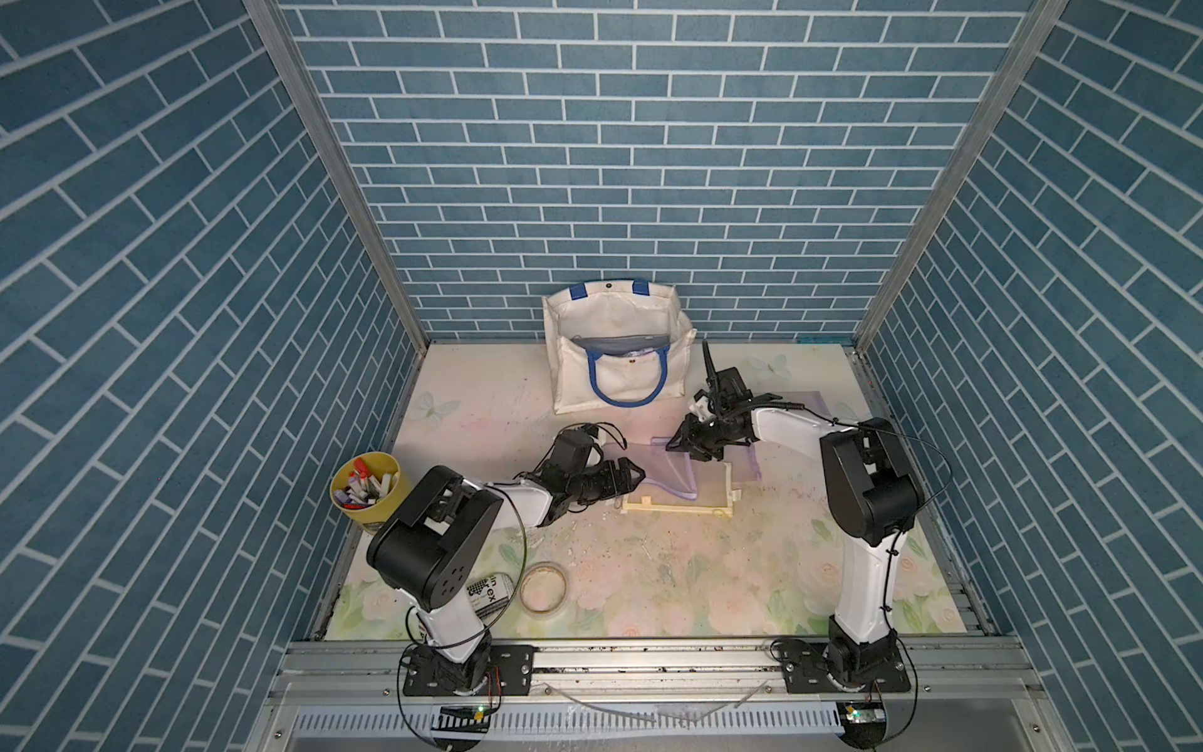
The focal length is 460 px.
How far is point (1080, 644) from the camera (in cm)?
67.4
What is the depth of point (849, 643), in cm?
65.9
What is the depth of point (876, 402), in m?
1.16
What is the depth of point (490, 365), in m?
1.19
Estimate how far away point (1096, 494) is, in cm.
64.9
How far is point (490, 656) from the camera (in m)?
0.68
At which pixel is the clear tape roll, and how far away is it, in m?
(542, 589), 0.835 m
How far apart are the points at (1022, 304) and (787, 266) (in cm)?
45.1
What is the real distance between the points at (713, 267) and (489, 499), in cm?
80.2
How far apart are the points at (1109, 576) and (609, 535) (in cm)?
74.9
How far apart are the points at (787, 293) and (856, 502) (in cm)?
72.2
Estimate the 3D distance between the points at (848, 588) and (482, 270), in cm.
96.6
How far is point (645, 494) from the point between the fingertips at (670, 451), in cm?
10.5
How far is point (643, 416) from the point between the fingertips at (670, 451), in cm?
12.9
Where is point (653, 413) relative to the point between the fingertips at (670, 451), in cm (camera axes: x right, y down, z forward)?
-3.0, -7.3, 10.2
